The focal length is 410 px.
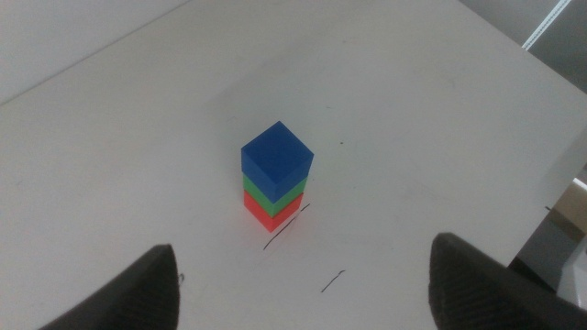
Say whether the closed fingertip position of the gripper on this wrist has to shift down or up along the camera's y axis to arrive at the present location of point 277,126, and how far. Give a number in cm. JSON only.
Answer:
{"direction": "up", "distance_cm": 6.8}

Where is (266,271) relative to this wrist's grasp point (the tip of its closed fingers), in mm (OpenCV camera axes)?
(-35, 93, 366)

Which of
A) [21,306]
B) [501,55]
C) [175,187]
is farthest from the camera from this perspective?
[501,55]

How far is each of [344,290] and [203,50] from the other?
1.378 ft

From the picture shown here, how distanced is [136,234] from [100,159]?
0.398ft

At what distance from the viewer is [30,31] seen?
1.641 feet

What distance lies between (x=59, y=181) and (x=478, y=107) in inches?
23.31

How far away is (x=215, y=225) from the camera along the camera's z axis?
51.0 centimetres

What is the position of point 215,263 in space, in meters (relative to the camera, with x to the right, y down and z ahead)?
(-0.091, 0.115, 0.486)

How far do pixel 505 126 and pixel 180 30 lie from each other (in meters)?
0.52

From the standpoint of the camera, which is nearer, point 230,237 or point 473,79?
point 230,237

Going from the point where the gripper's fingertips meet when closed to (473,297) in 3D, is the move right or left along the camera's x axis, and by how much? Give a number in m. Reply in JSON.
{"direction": "right", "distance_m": 0.037}

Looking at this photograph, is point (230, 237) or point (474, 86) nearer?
point (230, 237)

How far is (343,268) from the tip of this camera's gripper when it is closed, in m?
0.39

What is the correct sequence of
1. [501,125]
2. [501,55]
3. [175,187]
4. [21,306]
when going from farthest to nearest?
[501,55]
[501,125]
[175,187]
[21,306]

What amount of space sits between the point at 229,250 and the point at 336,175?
0.17 meters

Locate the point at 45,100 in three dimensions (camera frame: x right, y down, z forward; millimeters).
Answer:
(-345, -90, 581)

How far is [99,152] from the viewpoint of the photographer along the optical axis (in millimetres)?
551

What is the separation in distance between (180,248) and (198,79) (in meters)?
0.27

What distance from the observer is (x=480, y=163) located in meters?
0.58

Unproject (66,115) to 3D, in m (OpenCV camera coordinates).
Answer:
(-0.311, -0.068, 0.574)

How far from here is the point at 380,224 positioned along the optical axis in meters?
0.53

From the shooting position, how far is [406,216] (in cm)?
53.4

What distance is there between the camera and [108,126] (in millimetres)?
572

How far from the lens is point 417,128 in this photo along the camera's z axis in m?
0.60

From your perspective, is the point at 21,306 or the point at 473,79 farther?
the point at 473,79

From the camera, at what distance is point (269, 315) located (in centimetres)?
46.2
